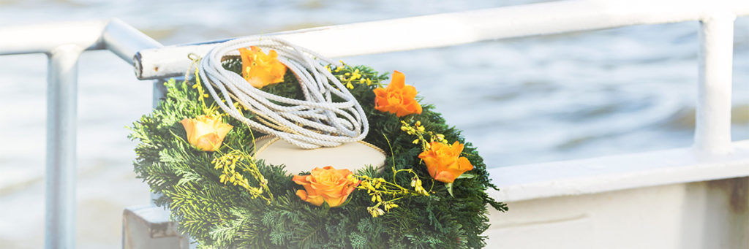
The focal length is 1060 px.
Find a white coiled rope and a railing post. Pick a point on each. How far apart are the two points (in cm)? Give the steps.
White coiled rope: at (284, 110), depth ≈ 119.2 cm
Railing post: at (715, 85), depth ≈ 158.2 cm
Offset across the image ≈ 61.2 cm
Depth offset = 158.2 - 119.2 = 39.0 cm
Distance = √(offset across the image² + depth offset²) = √(61.2² + 39.0²) = 72.6 cm
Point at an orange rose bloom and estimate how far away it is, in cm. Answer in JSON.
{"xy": [325, 186], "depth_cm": 106.3}
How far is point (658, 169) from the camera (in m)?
1.60
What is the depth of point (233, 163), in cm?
111.2
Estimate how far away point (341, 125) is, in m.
1.20
